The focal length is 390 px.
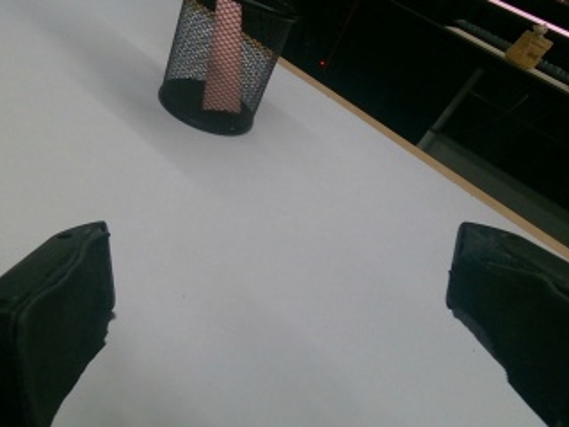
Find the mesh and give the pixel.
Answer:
[228,54]

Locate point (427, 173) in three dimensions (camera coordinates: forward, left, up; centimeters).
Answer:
(43.0, -15.2, 4.3)

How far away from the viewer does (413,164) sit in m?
0.435

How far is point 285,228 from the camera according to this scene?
0.249 meters

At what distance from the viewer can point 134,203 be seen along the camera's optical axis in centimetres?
20.7

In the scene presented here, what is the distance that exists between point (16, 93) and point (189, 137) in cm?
11.5

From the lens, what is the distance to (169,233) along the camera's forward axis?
202 millimetres

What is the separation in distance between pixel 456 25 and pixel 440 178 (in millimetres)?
1193

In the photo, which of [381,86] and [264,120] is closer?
[264,120]

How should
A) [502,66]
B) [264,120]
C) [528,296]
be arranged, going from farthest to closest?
[502,66]
[264,120]
[528,296]

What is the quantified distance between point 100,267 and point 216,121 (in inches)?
9.17

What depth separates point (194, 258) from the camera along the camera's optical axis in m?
0.196

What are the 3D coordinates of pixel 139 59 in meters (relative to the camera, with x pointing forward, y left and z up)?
(0.347, 0.135, 0.143)

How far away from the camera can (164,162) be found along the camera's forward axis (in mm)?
247

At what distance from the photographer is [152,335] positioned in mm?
155

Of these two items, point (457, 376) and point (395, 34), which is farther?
point (395, 34)

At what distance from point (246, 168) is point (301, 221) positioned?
2.34 inches

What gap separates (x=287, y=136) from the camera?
1.162 feet
